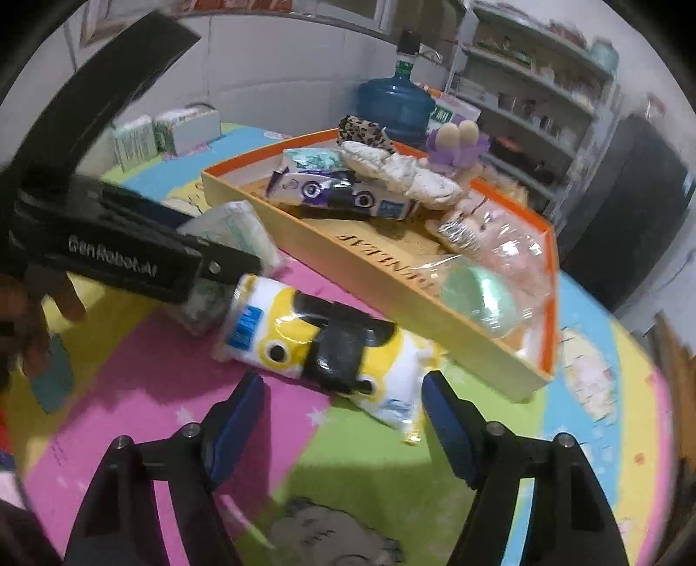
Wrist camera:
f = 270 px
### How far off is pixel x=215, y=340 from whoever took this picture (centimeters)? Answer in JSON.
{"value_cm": 13.3}

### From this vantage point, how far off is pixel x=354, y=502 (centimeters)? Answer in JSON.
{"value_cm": 9.4}

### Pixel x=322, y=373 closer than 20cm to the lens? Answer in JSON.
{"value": true}

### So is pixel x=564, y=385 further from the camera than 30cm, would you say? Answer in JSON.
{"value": false}

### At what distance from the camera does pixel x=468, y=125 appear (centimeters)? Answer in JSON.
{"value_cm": 14.1}

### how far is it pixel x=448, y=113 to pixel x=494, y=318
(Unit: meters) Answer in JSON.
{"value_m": 1.191}

